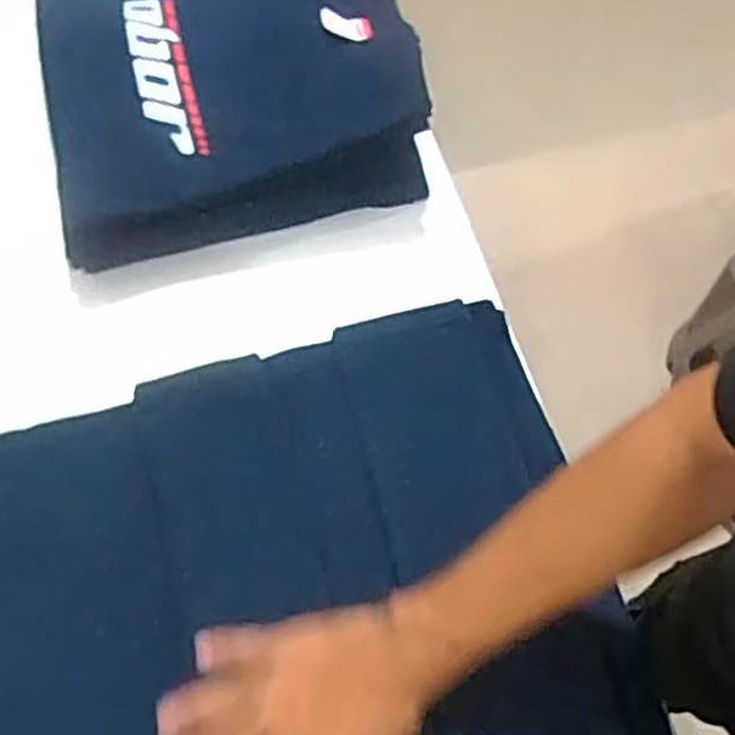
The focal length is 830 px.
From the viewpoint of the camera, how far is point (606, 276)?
6.154 feet

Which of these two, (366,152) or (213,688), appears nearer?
(213,688)

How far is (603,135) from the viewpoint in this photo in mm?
1921

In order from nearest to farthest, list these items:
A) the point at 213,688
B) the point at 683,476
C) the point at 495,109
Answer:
the point at 683,476
the point at 213,688
the point at 495,109

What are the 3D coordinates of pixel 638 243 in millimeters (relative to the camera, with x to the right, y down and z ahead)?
(614, -281, 1851)

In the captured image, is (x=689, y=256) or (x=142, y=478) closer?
(x=142, y=478)

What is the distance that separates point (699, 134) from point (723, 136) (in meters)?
0.063

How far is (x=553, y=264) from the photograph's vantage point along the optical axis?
1.863 meters

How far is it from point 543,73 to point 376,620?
1548 millimetres

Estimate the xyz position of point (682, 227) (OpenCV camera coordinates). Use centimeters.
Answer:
(70.0, -31.1, 181.5)

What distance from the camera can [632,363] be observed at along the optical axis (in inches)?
75.66

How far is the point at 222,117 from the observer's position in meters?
0.739

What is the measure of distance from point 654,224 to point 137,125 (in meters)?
1.380

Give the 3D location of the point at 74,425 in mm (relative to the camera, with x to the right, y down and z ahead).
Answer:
(-235, 47, 677)

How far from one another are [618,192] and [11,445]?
1.677 metres

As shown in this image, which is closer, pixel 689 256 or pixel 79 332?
pixel 79 332

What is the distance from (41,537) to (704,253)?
1.598m

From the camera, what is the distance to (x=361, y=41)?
77.2cm

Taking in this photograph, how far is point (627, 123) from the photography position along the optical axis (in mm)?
1919

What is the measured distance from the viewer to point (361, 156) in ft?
2.485

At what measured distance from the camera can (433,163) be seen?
2.537 feet

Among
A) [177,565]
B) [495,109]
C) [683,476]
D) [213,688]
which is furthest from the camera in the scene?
[495,109]

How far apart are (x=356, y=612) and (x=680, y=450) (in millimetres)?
256
